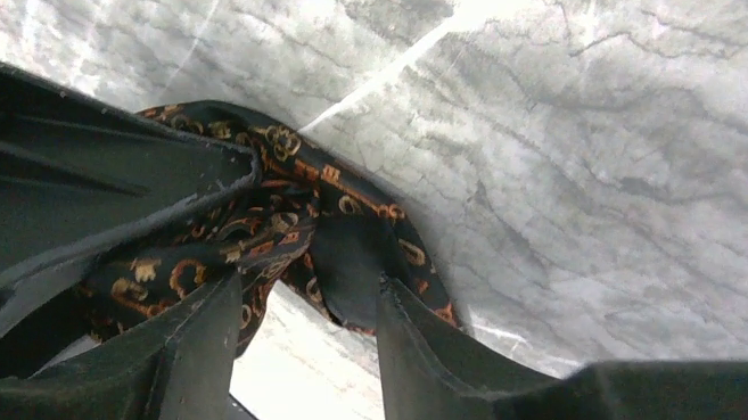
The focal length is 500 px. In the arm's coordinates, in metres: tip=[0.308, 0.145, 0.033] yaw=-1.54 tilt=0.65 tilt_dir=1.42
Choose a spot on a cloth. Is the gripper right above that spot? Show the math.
Cloth: pixel (256, 233)
Going straight down, the gripper lands at: (336, 249)
Offset right in the image ≈ -0.016 m
Offset up in the image ≈ 0.013 m
Image right, in the arm's axes = (cos(yaw), sin(yaw)) = (cos(-1.54), sin(-1.54)) = (0.031, -1.000)
Image up, in the arm's axes = (-sin(yaw), cos(yaw)) = (1.000, 0.031)
Move = offset right · image right + offset up · image up = -0.016 · (0.031, -1.000) + 0.013 · (1.000, 0.031) = (0.013, 0.016) m
New position = tip + move = (0.308, 0.145) + (0.013, 0.016) = (0.321, 0.161) m
Distance to move = √(0.013² + 0.016²) = 0.021 m
Lined up (within 0.02 m)? 0.021 ≥ 0.02, so no
